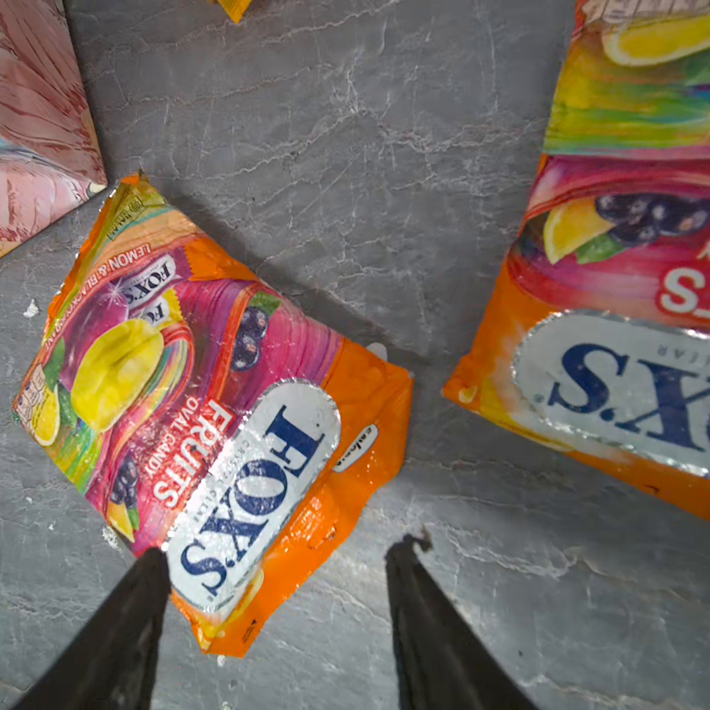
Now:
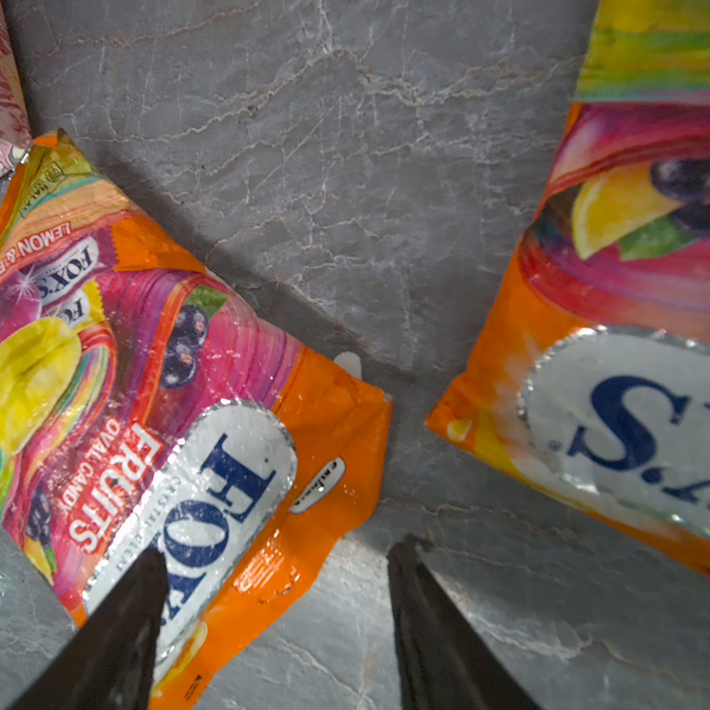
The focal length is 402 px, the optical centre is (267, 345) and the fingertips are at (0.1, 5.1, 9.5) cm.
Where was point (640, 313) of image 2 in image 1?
[593, 299]
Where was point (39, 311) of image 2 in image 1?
[126, 314]
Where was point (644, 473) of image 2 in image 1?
[602, 413]
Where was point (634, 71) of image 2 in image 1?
[581, 134]
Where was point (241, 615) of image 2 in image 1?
[293, 561]
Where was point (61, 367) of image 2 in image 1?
[147, 358]
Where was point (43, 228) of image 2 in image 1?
[128, 248]
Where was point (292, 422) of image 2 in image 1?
[337, 395]
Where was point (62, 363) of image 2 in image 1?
[148, 355]
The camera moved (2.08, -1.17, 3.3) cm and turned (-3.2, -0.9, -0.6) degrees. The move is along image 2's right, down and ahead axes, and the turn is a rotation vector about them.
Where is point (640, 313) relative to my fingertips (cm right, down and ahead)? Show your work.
Same point in image 1: (593, 299)
Lens distortion: small
With the camera's turn undone = (593, 299) rotated by (3.2, 0.9, 0.6) degrees = (607, 279)
Disparity in y = 279 - 313 = -34 px
Pixels from centre = 279 - 345 = -66 px
Depth = (focal length * move down - pixels from centre * move ahead) / disparity = (402 * (-1.17) - (-66) * 3.3) / (-34) = (-470.34 - (-217.8)) / (-34) = -252.54 / (-34) = 7.4 cm
Right of the camera = (x - centre x) * depth / focal length = (640 - 267) * 7.4 / 402 = 6.9 cm
Down from the camera = (y - centre y) * depth / focal length = (313 - 345) * 7.4 / 402 = -0.6 cm
From the fingertips = (right, down, depth) - fingertips = (6.9, -0.6, 7.4) - (0.1, 5.1, 9.5) = (6.8, -5.7, -2.1) cm
Between the fingers? no
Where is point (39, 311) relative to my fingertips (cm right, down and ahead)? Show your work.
Same point in image 1: (126, 314)
Lens distortion: small
With the camera's turn undone = (126, 314) rotated by (3.2, 0.9, 0.6) degrees = (133, 290)
Disparity in x = 133 - 39 = 94 px
Pixels from centre = 133 - 267 = -134 px
Depth = (focal length * move right - pixels from centre * move ahead) / disparity = (402 * 2.08 - (-134) * 3.3) / 94 = (836.16 - (-442.2)) / 94 = 1278.36 / 94 = 13.6 cm
Right of the camera = (x - centre x) * depth / focal length = (39 - 267) * 13.6 / 402 = -7.7 cm
Down from the camera = (y - centre y) * depth / focal length = (311 - 345) * 13.6 / 402 = -1.2 cm
From the fingertips = (right, down, depth) - fingertips = (-7.7, -1.2, 13.6) - (0.1, 5.1, 9.5) = (-7.8, -6.3, 4.1) cm
Between the fingers? no
